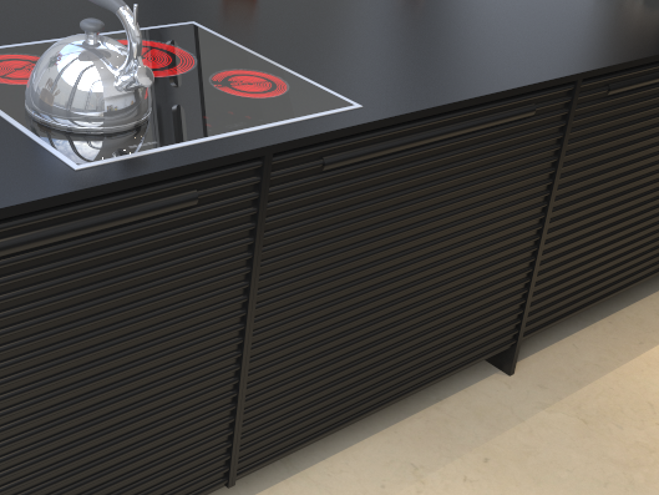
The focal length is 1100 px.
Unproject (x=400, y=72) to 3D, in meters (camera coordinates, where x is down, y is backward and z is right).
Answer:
(-0.38, -2.38, 0.15)

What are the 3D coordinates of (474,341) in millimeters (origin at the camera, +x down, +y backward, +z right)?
(230, -2744, 358)

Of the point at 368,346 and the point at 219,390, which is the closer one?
the point at 219,390

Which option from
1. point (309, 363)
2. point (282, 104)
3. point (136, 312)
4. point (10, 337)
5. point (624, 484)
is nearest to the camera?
point (10, 337)

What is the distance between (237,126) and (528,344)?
1407mm

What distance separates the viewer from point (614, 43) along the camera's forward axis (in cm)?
280

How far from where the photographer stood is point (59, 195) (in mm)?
1678

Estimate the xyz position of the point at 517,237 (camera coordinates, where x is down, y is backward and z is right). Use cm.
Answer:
(-2, -269, 46)

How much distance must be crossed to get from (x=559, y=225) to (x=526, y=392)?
17.6 inches

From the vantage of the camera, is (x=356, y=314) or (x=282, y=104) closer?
(x=282, y=104)

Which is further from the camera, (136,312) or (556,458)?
(556,458)

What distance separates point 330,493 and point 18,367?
907 millimetres

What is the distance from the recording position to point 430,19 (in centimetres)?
278

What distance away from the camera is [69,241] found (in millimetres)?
1740

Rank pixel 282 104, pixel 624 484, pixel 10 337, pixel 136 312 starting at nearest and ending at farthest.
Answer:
1. pixel 10 337
2. pixel 136 312
3. pixel 282 104
4. pixel 624 484

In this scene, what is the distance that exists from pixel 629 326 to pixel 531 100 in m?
1.06

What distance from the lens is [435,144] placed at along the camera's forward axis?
229 cm

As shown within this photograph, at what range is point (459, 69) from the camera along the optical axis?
8.05 ft

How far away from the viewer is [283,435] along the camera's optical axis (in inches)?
93.2

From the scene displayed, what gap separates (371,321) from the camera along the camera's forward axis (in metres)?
2.41

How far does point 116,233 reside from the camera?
5.88 ft

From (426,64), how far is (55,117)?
91 centimetres

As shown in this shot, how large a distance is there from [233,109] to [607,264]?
1426 mm
